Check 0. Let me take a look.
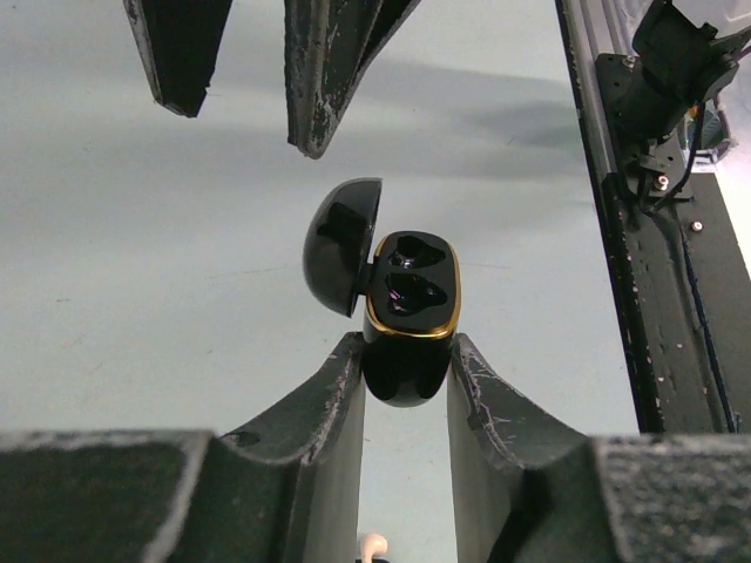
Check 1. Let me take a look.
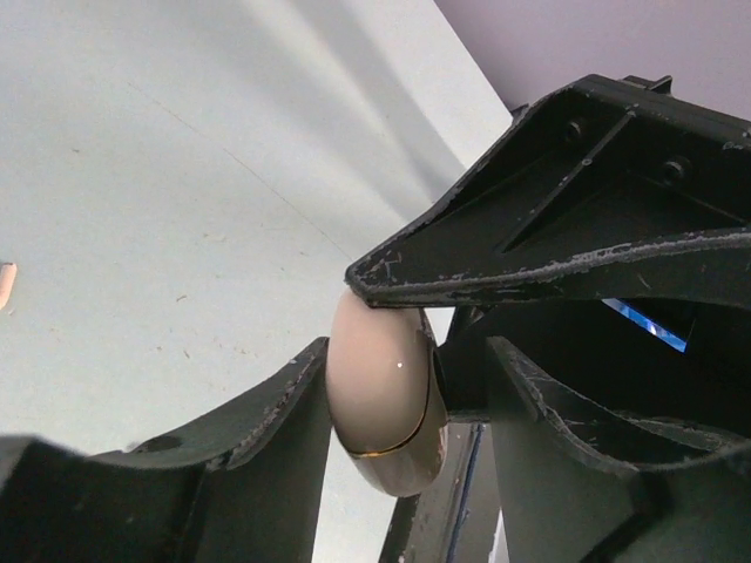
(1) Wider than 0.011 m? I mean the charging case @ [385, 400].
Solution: yes
